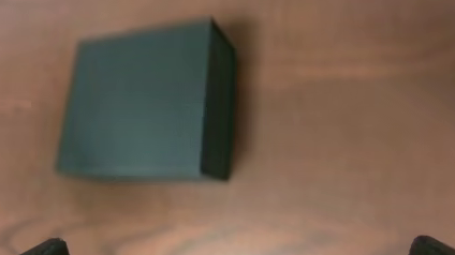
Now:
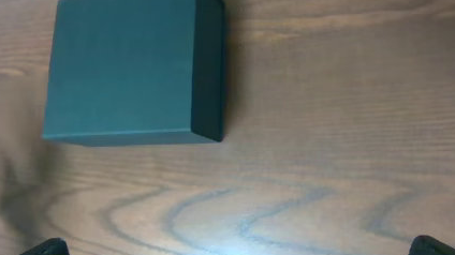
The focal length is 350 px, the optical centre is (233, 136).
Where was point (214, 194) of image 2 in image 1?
[219, 234]
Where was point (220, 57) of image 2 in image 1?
[229, 100]
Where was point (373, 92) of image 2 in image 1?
[377, 140]
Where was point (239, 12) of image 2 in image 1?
[249, 57]
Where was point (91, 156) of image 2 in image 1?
[99, 191]
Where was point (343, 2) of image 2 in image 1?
[349, 53]
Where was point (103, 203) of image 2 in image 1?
[108, 238]
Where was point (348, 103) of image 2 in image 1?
[352, 149]
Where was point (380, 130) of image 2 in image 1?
[384, 177]
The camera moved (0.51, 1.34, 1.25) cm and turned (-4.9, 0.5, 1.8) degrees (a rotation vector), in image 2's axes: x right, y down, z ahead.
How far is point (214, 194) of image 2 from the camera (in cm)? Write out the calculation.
In image 1: (219, 234)
Lens distortion: small
Without the rotation = (219, 234) rotated by (4.9, -0.5, -1.8) degrees = (219, 203)
Shift in y = 203 - 194 = 9 px, too small to triangulate
Depth by eye: about 41.3 cm
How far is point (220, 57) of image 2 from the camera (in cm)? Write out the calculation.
In image 1: (229, 100)
Lens distortion: small
Without the rotation = (229, 100) rotated by (4.9, -0.5, -1.8) degrees = (224, 70)
Shift in y = 70 - 57 = 13 px
Pixels from centre = 70 - 136 = -66 px
Depth = (focal length * move down - pixels from centre * move ahead) / shift = (350 * 1.34 - (-66) * 1.25) / 13 = (469 - (-82.5)) / 13 = 551.5 / 13 = 42.4 cm
